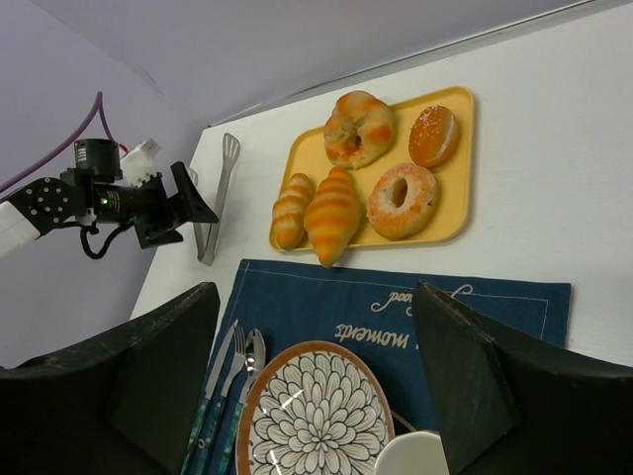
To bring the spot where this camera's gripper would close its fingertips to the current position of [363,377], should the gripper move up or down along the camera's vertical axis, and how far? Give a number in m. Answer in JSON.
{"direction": "down", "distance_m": 0.127}

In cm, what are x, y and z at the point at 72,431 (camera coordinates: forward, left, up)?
(6.2, 3.9, -3.2)

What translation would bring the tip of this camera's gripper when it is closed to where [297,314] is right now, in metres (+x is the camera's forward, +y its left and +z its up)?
(0.376, 0.021, -0.084)

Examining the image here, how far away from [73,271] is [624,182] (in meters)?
0.859

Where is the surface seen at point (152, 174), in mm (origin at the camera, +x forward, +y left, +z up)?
(617, 254, 97)

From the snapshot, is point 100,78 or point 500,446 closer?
point 500,446

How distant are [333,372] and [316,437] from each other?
0.072 metres

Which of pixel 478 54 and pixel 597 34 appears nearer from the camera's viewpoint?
pixel 597 34

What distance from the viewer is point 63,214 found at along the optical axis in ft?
1.587

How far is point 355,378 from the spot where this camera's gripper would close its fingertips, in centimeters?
30.4

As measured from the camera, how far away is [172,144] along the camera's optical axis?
35.82 inches

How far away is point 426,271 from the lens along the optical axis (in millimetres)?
437

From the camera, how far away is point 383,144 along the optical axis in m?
0.533

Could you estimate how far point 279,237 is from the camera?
0.558 meters

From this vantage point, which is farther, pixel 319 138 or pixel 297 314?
pixel 319 138

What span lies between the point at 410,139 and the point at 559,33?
21.1 cm

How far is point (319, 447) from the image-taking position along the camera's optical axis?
42.0 centimetres

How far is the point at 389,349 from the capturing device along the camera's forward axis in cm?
42.4

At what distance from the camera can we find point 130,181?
2.027 ft

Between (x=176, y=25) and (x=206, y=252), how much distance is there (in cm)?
40.8

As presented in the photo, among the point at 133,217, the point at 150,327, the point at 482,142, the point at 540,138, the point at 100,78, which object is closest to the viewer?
the point at 150,327

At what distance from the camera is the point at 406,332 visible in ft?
1.380

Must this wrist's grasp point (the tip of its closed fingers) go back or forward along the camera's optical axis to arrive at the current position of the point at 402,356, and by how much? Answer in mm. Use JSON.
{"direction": "forward", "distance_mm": 264}

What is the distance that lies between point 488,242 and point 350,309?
175 millimetres

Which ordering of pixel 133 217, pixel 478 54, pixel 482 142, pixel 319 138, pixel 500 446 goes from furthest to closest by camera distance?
pixel 319 138 > pixel 133 217 > pixel 478 54 > pixel 482 142 > pixel 500 446

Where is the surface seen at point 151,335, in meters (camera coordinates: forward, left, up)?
(0.091, 0.038, -0.023)

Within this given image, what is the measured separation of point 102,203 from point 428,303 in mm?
520
